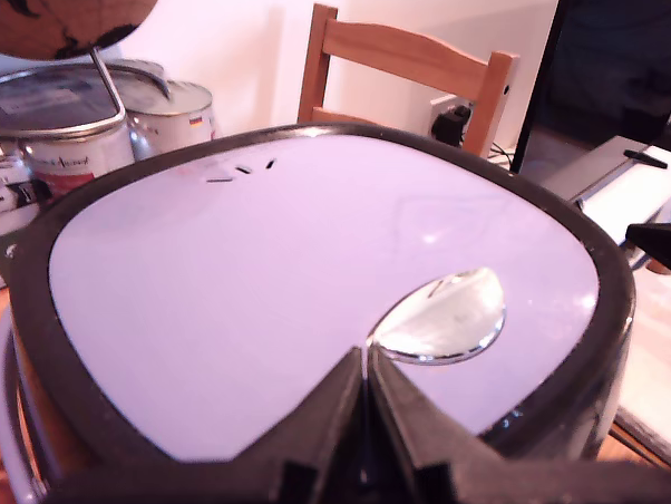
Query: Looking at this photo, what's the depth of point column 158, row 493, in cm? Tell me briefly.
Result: Approximately 5.5 cm.
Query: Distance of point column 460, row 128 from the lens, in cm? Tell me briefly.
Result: About 130.8 cm from the camera.
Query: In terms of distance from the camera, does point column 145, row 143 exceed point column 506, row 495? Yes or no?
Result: Yes
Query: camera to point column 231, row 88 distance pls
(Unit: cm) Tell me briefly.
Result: Roughly 83.2 cm from the viewpoint.
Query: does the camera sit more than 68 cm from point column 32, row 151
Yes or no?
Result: No
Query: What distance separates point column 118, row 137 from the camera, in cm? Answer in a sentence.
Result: It's 50.9 cm away.
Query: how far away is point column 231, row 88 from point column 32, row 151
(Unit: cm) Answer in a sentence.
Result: They're about 41.8 cm apart.
